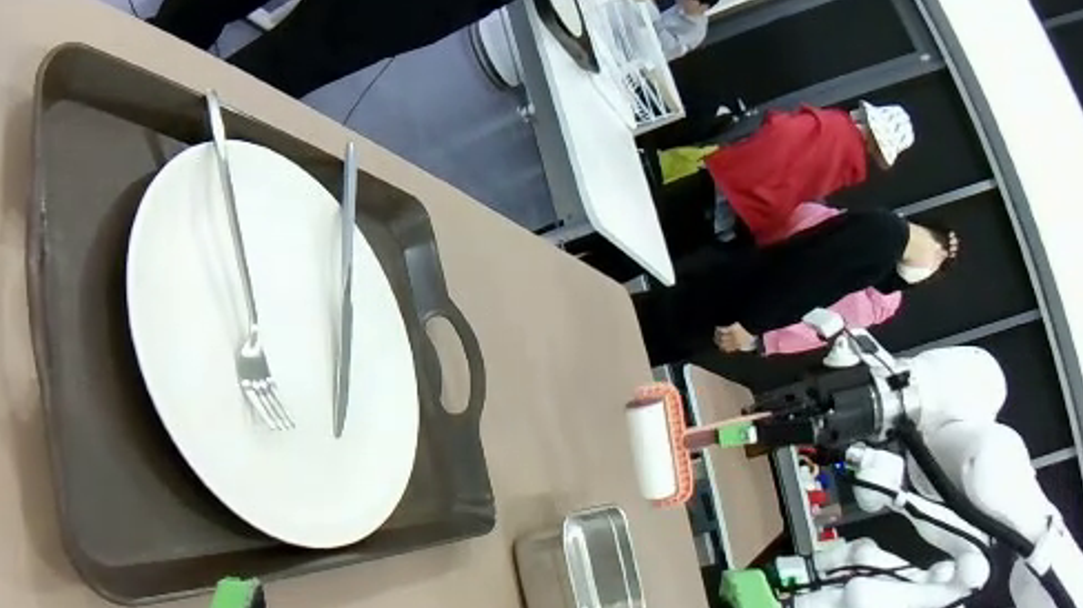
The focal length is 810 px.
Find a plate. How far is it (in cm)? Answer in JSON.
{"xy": [274, 349], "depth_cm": 47.7}
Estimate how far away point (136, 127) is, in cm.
43.3
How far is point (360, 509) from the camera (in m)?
0.491
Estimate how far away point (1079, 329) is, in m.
3.297
